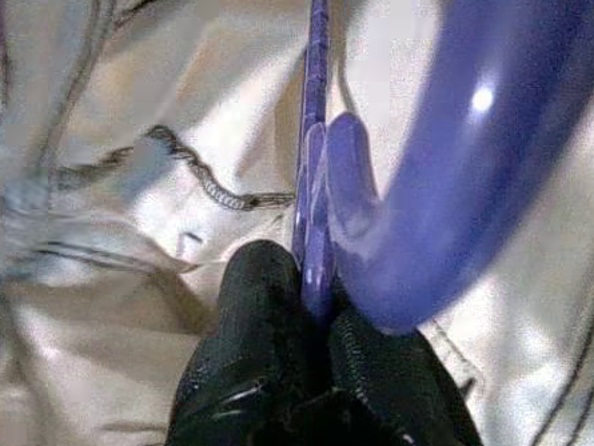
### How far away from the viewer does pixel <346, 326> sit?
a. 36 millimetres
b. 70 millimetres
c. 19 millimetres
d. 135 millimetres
b

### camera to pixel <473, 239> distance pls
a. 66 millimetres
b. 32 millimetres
a

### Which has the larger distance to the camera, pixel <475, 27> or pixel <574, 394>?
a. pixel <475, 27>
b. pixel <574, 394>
b

